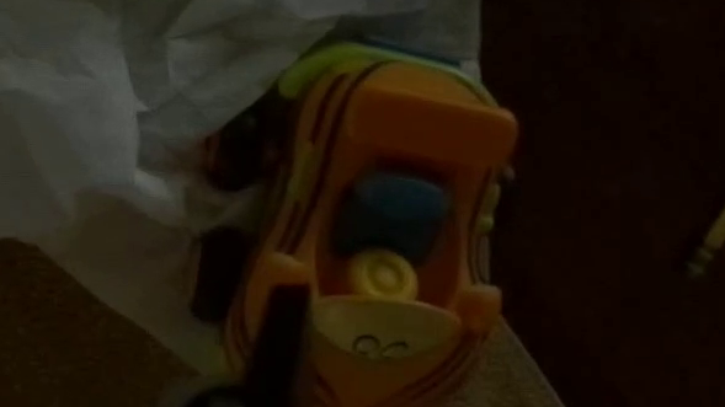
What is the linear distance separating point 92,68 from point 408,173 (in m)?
0.088

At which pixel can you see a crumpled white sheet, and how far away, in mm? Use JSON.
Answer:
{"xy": [90, 28], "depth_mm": 246}

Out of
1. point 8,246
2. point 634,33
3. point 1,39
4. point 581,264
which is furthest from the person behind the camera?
point 581,264

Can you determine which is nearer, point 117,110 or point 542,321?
point 117,110

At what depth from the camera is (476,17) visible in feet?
0.942

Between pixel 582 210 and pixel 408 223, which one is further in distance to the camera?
pixel 582 210

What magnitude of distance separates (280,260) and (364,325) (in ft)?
0.094

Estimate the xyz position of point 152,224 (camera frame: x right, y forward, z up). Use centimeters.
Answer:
(-6.4, 27.6, -0.6)

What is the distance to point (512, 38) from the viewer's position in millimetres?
298

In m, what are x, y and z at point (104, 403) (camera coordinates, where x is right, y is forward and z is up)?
(-0.084, 0.298, -0.065)

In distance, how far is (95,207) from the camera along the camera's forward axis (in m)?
0.249

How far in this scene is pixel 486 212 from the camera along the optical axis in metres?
0.262

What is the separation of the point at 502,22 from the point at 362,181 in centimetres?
8.7

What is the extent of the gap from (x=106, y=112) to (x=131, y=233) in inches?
1.89

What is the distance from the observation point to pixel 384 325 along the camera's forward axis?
243mm

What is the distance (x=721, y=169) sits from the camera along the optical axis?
1.080 ft

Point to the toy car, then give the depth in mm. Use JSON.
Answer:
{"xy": [392, 214], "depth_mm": 248}

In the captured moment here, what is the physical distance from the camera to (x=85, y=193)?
24.2 cm

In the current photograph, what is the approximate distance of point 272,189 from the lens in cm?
27.3
